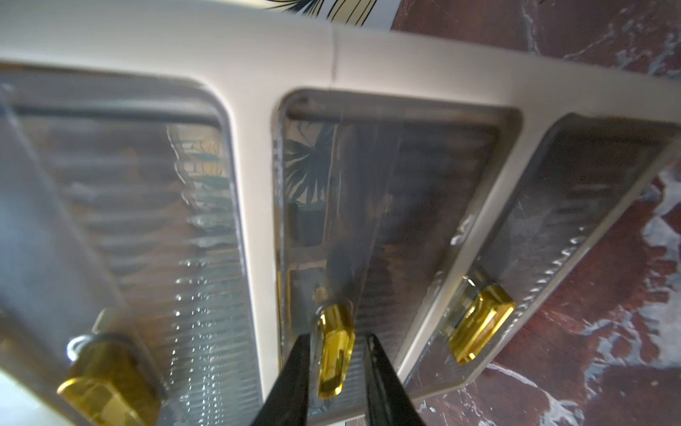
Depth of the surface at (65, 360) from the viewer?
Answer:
7.3 centimeters.
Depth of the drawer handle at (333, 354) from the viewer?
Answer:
8.7 centimeters.
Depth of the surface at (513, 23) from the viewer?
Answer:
15.5 centimeters.
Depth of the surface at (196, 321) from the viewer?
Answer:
7.8 centimeters.
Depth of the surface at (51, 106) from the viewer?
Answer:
4.3 centimeters.
